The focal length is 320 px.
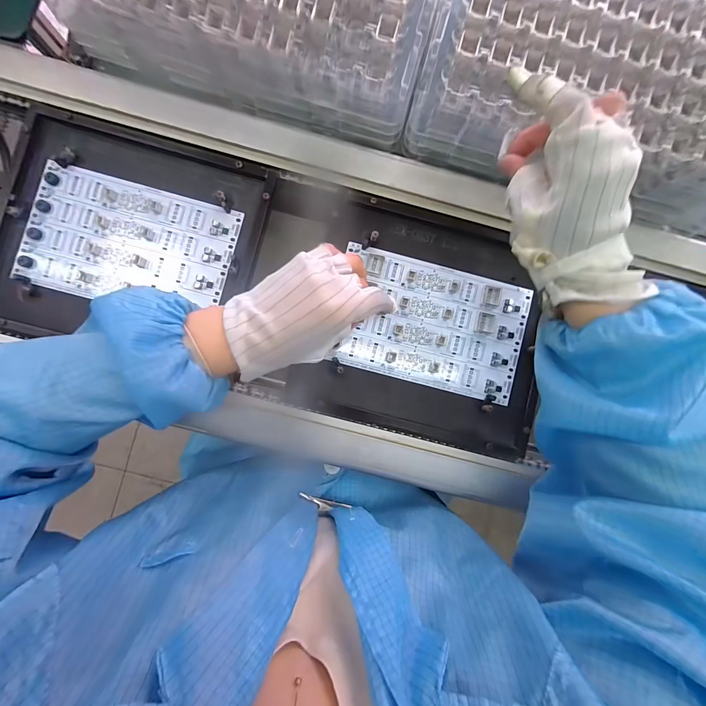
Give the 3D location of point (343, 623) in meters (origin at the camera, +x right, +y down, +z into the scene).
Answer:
(-0.006, 0.183, 0.216)

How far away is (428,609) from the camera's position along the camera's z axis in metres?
0.227

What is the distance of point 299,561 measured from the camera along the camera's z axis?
23.2 cm

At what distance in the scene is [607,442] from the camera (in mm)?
245

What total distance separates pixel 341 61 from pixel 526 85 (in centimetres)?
17.8

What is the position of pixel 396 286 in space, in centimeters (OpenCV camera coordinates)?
(4.7, -7.2, 35.0)

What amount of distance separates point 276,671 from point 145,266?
1.182ft

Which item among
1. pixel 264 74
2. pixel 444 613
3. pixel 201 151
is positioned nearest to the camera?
pixel 444 613

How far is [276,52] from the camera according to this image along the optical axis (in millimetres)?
292

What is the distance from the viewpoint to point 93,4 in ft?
0.958

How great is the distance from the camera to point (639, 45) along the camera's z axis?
296 millimetres

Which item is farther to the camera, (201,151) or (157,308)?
(201,151)

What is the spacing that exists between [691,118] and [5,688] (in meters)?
0.606

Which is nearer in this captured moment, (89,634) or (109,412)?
(89,634)

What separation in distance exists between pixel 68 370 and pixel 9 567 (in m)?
0.112

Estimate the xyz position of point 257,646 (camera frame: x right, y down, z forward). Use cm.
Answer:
(-5.2, 16.0, 17.4)

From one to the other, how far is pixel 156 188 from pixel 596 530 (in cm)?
50.9

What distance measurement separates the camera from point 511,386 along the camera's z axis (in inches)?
13.71

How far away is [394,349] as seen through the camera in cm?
34.6

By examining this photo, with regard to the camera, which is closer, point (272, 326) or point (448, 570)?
point (272, 326)

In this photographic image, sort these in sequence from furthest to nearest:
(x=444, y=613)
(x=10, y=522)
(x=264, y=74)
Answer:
(x=264, y=74)
(x=444, y=613)
(x=10, y=522)

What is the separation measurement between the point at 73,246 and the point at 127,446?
93.7 centimetres

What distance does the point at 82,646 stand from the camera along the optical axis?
162mm
